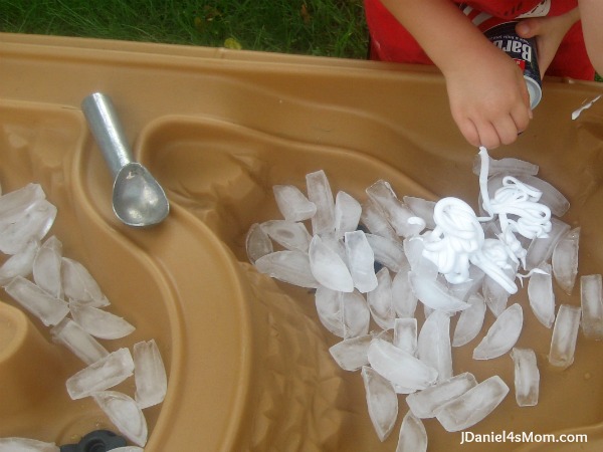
Looking at this photo, what's the depth of the metal ice cream scoop seen at x=124, y=168? Use mm. -> roughly 1091mm
Looking at this photo, what's the depth of the scoop handle seen at x=107, y=131? Use mm. -> roughly 1109mm
Looking at this photo, what's the depth of the ice cube seen at x=380, y=402? Use mm. -> roughly 1120mm
Looking at this photo, what's the depth of the point at x=163, y=86? Use mm. -> roughly 1162mm
Looking at this photo, what's the depth of the point at x=498, y=383? Use mm. -> roughly 1122mm
Looking at this photo, what's the depth of the point at x=587, y=323? Use mm. -> roughly 1157mm
In this picture, how far from the camera is the point at x=91, y=201? Use mm. -> roughly 1098mm
